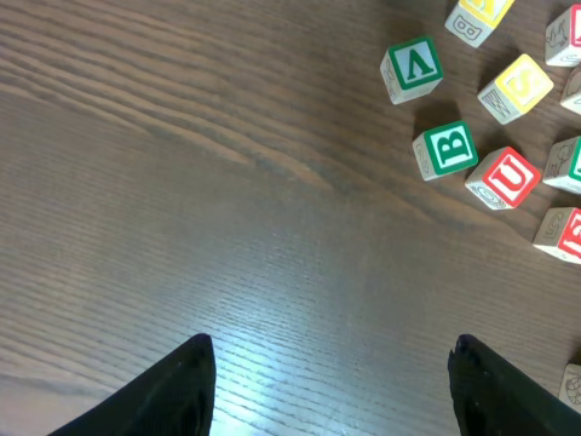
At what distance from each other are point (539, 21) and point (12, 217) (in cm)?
40.4

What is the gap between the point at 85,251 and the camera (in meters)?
0.290

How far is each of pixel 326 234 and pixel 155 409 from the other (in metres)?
0.217

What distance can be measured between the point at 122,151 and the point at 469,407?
27.4 centimetres

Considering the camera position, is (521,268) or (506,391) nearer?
(506,391)

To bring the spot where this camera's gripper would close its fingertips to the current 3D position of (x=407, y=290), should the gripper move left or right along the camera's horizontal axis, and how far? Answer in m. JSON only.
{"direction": "right", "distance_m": 0.075}

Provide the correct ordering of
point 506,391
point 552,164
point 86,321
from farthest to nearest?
1. point 86,321
2. point 552,164
3. point 506,391

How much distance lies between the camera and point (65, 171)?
0.957 feet

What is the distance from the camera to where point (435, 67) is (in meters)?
0.246

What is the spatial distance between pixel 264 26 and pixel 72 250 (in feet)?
0.685

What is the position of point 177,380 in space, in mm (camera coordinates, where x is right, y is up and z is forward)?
(-21, -31, 76)

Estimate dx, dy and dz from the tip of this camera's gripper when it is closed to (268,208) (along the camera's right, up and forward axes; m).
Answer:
(-0.024, 0.040, 0.187)

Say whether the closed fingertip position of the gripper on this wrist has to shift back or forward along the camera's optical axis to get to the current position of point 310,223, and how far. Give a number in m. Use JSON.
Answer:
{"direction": "forward", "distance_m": 0.185}

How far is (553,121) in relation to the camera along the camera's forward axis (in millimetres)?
269

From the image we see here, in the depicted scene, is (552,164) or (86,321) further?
(86,321)

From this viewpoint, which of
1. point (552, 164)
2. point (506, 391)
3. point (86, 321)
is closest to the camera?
point (506, 391)

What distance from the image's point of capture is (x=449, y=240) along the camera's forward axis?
0.896 ft

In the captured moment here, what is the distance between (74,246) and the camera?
29.0 centimetres

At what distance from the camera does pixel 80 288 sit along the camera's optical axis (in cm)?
28.9

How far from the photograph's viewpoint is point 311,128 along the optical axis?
0.281m

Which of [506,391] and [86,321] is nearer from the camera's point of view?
[506,391]

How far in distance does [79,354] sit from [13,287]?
65mm

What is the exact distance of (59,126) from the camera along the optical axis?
0.959 feet

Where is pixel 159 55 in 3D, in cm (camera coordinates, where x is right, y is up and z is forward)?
(-9.2, 11.6, 28.9)

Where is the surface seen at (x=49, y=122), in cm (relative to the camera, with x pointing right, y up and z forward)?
(-16.9, 6.7, 29.3)

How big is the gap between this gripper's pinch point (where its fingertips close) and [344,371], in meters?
0.199

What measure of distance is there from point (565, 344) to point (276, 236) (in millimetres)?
225
